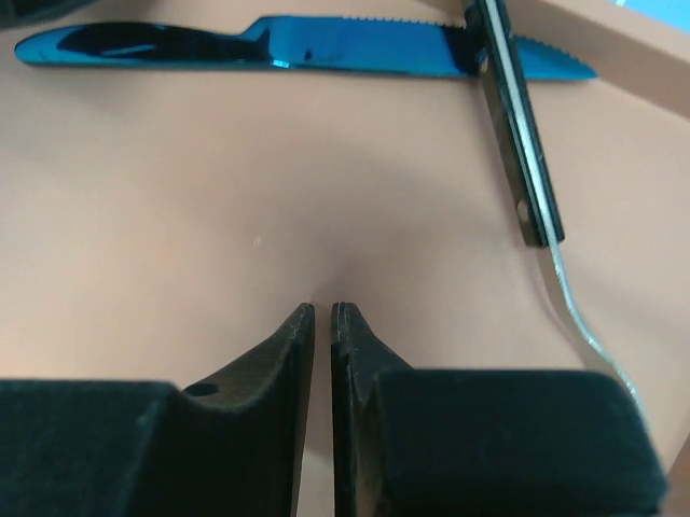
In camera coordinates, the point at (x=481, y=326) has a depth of fifteen centimetres.
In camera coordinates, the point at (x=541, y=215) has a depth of thirteen centimetres.
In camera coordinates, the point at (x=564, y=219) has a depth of fourteen centimetres.
